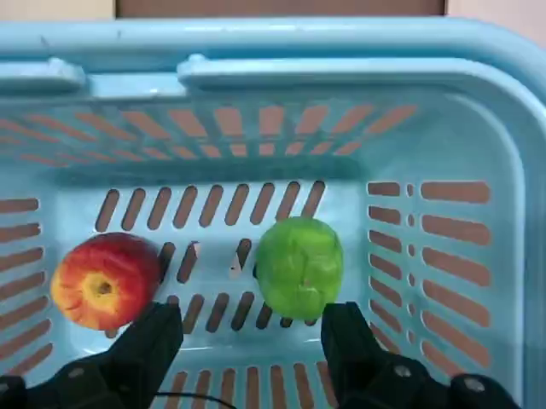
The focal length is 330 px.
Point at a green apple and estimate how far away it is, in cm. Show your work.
Location: (298, 265)
Edge pixels: (288, 318), (309, 217)
Span in the image = sqrt((309 - 288)^2 + (318 - 217)^2) = 103 px
Actual span: about 7.2 cm
Distance from the camera = focal length * actual span / span in the image = 330 * 7.2 / 103 = 23.1 cm
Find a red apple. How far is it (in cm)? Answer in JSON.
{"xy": [103, 279], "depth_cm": 22.0}
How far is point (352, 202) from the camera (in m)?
0.28
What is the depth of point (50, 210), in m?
0.26
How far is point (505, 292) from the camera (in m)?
0.14
